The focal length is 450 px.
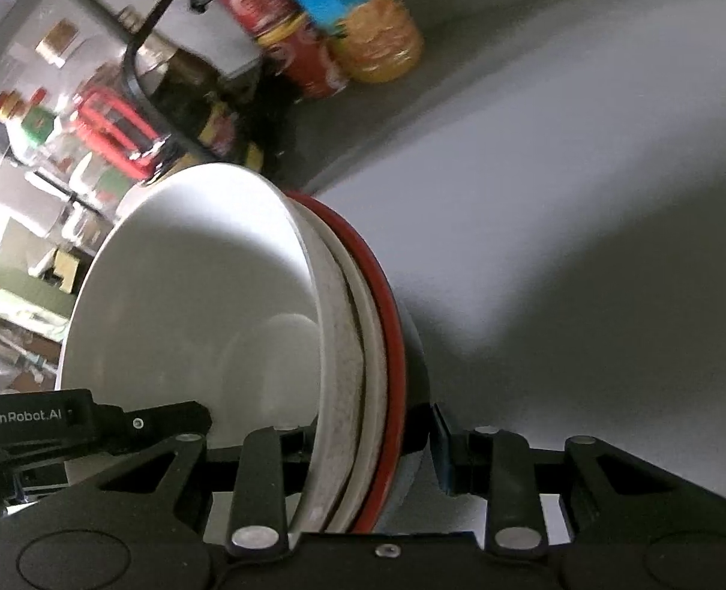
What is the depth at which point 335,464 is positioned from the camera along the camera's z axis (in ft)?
0.310

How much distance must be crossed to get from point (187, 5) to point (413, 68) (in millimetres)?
226

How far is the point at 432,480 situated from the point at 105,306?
0.623 feet

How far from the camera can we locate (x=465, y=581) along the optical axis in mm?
47

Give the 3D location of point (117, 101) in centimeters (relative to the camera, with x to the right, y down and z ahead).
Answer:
(-18.3, -14.3, 27.1)

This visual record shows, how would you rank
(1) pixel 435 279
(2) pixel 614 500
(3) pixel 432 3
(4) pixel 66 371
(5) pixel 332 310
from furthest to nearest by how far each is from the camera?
(3) pixel 432 3 → (1) pixel 435 279 → (4) pixel 66 371 → (5) pixel 332 310 → (2) pixel 614 500

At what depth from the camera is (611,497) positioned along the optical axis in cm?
6.0

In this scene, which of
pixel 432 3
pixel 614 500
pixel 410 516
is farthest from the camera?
pixel 432 3

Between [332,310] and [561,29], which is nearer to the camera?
[332,310]

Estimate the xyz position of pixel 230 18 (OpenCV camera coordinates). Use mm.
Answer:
(-133, -270, 361)

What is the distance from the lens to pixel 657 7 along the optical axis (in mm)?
269

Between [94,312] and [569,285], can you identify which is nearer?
[94,312]

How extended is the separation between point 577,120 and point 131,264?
0.968 feet

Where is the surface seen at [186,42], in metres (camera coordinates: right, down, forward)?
(-0.183, -0.259, 0.378)

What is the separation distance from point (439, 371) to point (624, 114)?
8.77 inches

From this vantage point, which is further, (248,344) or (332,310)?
(248,344)

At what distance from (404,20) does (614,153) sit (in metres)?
0.211

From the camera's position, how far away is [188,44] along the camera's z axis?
0.381 meters

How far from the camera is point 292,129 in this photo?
412mm

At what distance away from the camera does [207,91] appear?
1.130 ft

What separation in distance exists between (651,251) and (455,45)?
0.877ft

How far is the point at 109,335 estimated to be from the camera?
18.4cm

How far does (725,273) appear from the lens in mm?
191
